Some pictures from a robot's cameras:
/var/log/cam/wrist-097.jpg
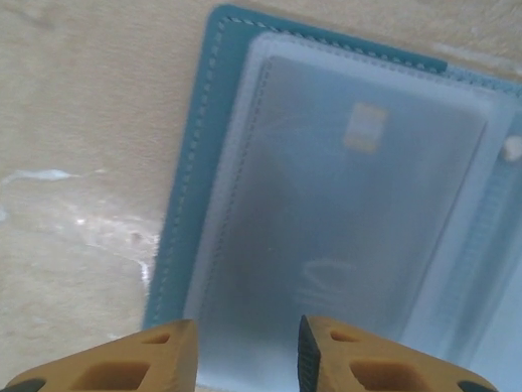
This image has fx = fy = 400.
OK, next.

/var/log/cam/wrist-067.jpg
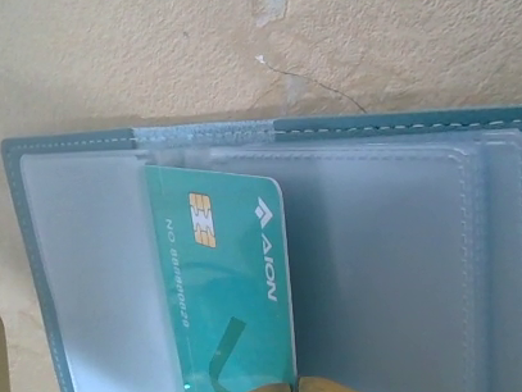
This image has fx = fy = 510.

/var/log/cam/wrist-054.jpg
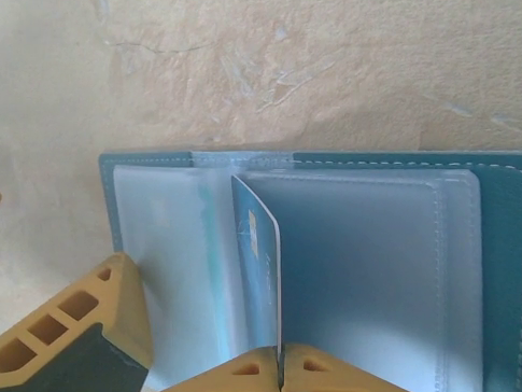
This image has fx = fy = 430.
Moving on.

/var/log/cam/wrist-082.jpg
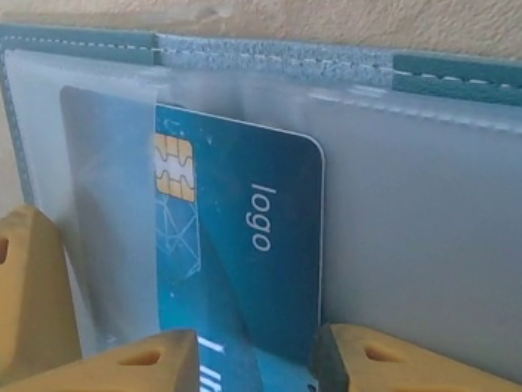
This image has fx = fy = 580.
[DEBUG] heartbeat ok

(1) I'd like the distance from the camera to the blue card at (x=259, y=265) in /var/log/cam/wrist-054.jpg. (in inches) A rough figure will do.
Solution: 5 in
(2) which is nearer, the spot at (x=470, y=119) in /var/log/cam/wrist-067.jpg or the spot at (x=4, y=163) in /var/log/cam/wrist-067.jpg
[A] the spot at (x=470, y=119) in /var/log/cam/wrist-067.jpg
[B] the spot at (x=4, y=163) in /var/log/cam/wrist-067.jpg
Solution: A
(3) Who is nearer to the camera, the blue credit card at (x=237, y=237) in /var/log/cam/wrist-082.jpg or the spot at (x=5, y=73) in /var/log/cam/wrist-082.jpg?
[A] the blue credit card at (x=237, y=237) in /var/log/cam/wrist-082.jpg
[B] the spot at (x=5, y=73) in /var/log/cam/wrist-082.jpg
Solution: A
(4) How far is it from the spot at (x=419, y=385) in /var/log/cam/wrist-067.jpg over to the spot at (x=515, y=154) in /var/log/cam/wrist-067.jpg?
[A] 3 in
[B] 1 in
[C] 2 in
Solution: C
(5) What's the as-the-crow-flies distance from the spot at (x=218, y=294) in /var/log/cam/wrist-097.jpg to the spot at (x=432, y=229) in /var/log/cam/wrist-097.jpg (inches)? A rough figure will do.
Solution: 2 in
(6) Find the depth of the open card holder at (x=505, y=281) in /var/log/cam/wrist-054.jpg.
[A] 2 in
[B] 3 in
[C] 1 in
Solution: B
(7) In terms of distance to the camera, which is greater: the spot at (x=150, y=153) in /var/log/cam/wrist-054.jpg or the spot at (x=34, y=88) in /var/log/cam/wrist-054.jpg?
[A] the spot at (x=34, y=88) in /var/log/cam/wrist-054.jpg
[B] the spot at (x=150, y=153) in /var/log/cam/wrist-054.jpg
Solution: A
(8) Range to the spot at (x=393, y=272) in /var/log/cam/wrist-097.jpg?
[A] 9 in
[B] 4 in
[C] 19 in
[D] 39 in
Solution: B
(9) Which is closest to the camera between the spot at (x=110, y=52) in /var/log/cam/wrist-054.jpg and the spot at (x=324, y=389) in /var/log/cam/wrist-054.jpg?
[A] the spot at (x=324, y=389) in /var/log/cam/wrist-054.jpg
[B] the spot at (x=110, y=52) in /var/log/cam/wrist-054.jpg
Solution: A
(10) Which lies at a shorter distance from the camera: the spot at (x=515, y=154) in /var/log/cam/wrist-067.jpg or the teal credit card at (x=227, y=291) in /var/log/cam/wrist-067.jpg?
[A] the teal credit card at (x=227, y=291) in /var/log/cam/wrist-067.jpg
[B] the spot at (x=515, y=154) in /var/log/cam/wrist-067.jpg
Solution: B
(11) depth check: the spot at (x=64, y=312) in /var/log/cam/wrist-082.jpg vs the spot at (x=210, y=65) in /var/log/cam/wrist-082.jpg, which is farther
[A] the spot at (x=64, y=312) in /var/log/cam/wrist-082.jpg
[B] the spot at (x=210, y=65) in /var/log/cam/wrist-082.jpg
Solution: A
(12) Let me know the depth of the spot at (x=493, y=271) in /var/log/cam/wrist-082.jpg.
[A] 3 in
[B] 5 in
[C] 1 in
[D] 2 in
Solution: A
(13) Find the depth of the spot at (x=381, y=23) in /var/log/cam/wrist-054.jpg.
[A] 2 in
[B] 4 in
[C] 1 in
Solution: B
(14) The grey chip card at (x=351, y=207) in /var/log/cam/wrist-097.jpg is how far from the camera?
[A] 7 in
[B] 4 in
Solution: B
